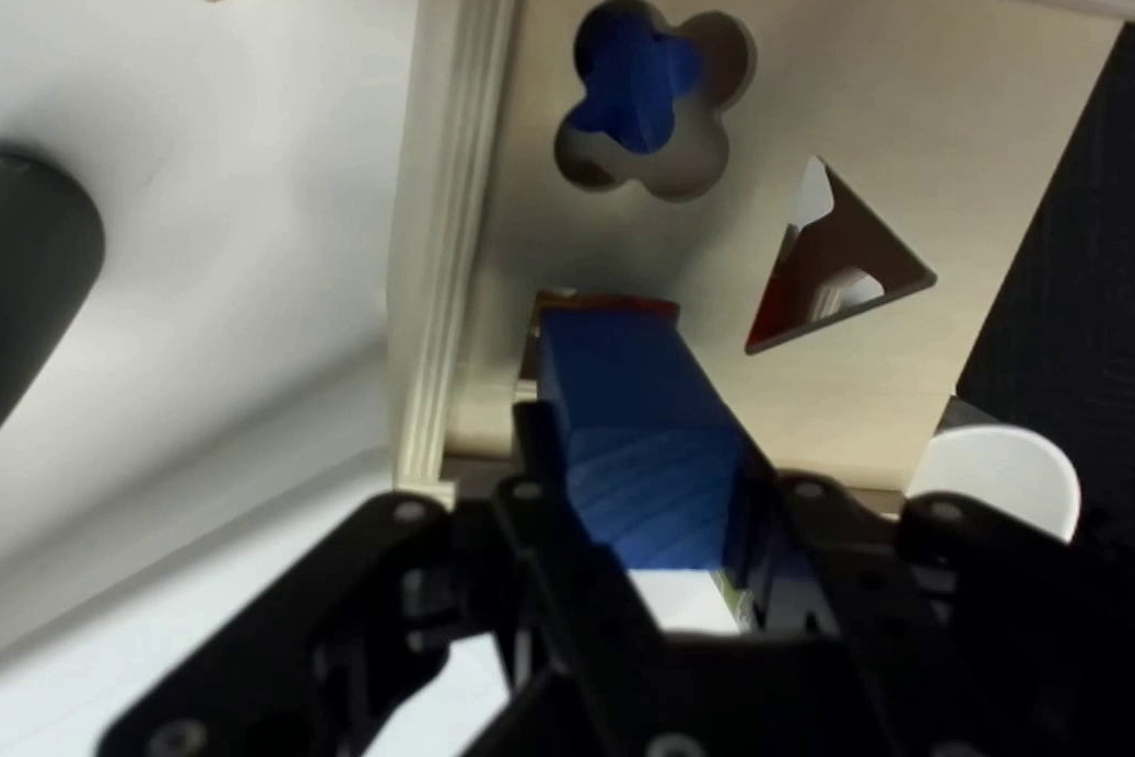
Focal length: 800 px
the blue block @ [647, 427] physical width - 3.2 centimetres
